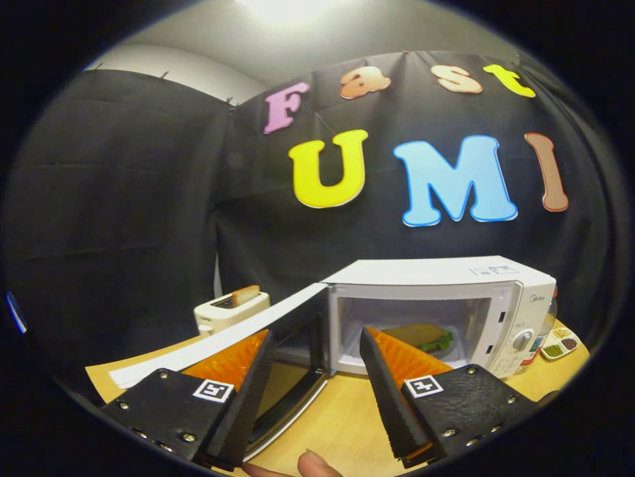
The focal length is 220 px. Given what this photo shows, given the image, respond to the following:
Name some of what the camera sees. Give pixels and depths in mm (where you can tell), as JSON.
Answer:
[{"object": "microwave", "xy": [448, 291], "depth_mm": 258}, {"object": "open door", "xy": [256, 331]}]

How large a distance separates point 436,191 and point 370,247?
0.28 meters

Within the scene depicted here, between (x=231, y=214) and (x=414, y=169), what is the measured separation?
774 mm

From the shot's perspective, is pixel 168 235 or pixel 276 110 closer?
pixel 168 235

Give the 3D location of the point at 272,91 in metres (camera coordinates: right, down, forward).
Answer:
(-0.241, -0.917, 0.897)

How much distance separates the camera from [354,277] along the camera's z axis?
14.23 inches

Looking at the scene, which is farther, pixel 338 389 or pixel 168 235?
pixel 168 235

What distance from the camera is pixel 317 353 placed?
1.047 ft

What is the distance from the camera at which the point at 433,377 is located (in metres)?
0.07

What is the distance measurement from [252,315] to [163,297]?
553mm

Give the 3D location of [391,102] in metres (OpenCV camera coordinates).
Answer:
(0.271, -0.578, 0.613)

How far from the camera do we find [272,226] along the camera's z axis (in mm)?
825

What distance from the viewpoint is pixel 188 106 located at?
816mm

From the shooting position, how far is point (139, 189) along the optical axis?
66.8 centimetres

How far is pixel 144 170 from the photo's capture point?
67.8 cm

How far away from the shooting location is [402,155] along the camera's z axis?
595 mm

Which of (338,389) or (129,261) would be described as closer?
(338,389)

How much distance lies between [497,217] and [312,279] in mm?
648
